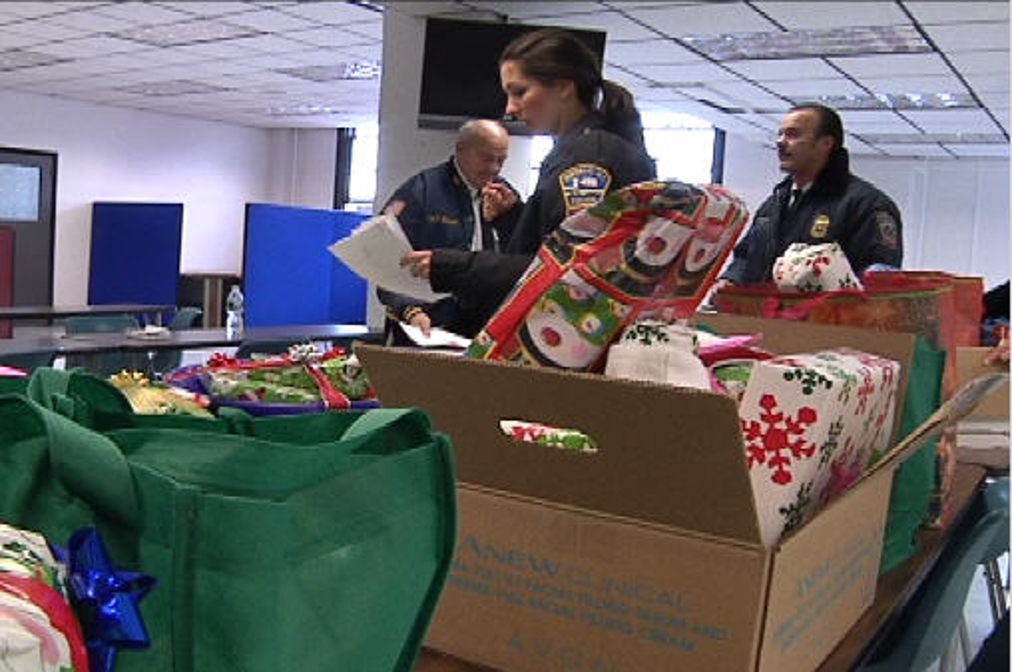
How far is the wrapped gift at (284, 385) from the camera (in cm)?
114.5
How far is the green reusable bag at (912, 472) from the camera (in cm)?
115.3
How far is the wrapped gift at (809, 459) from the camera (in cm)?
78.5
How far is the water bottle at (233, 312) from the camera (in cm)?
610.2
